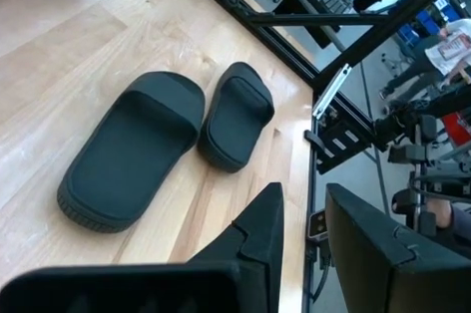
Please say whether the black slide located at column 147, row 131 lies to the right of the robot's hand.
no
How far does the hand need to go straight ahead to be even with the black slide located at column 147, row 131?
9.0 in
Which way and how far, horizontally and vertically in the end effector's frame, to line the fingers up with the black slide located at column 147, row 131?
left by 5.8 in and down by 2.2 in
